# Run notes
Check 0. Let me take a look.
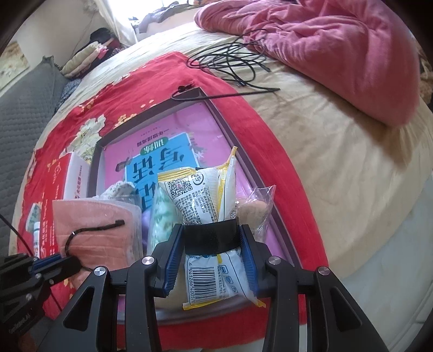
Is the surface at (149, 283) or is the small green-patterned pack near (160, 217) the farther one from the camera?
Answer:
small green-patterned pack near (160, 217)
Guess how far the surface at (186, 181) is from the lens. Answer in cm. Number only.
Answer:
11
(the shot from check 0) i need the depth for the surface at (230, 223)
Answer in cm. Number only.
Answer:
10
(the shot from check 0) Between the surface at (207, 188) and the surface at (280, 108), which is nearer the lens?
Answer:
surface at (207, 188)
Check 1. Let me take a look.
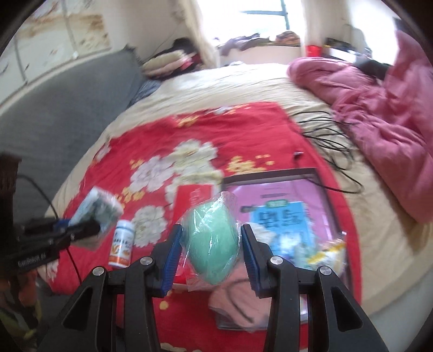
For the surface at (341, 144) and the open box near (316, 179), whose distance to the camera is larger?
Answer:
surface at (341, 144)
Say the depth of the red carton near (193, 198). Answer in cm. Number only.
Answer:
28
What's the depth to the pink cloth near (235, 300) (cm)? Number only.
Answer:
17
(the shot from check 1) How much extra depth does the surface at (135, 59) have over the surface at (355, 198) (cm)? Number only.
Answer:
103
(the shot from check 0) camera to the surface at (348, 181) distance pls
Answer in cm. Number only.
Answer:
16
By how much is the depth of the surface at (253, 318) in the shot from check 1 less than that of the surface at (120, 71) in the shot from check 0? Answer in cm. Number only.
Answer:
44
